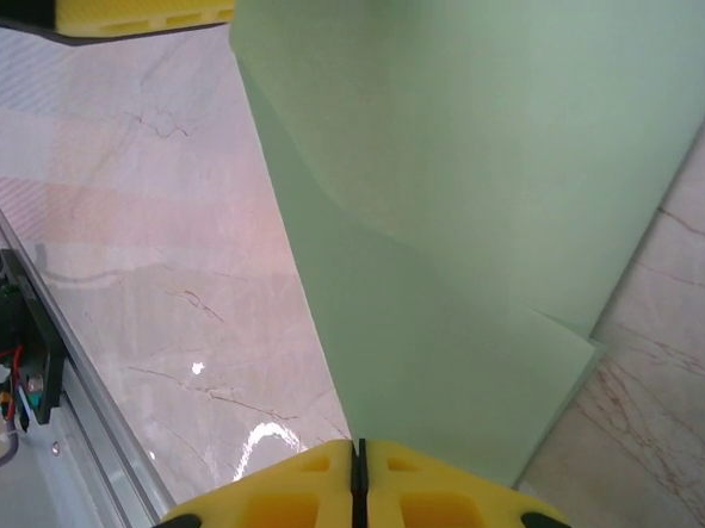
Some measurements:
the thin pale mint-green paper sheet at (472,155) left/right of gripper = right
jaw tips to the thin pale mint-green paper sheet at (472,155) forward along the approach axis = 4 centimetres
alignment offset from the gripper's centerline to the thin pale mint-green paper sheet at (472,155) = 2 centimetres to the right, then 5 centimetres up
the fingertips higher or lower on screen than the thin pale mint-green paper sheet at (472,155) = lower
